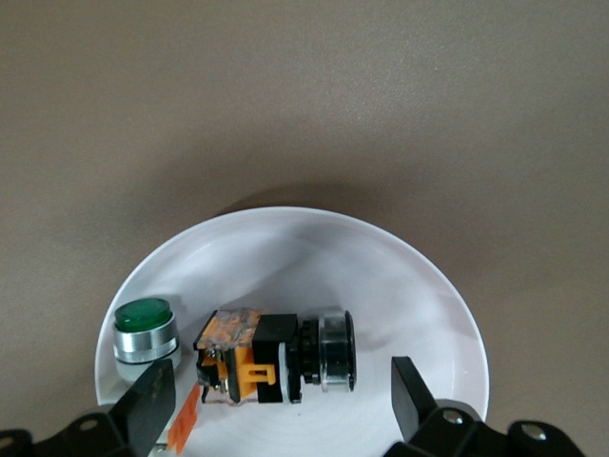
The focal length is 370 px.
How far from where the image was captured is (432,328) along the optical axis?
0.576 ft

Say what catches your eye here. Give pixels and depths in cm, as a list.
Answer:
- orange switch (277,357): 15.1 cm
- green button (146,327): 15.8 cm

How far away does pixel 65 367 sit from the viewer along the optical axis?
198 mm

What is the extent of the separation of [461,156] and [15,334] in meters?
0.243

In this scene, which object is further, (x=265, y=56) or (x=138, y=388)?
(x=265, y=56)

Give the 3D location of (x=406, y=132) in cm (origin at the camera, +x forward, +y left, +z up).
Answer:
(16.2, -4.4, 4.3)

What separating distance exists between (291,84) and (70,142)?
0.348 feet

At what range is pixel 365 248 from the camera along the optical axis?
0.553 feet

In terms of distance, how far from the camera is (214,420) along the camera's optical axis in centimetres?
19.8

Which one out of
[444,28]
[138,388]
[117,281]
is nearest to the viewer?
[138,388]

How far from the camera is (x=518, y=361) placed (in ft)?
0.610

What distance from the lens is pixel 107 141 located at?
16.9cm

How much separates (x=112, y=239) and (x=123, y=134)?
51 mm

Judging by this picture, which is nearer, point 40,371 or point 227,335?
point 227,335

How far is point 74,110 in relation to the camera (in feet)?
0.546

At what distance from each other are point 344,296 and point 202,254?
7.1 centimetres

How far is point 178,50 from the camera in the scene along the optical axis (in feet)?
0.520

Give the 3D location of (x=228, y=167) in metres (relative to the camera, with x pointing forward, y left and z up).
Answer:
(0.170, 0.036, 0.029)
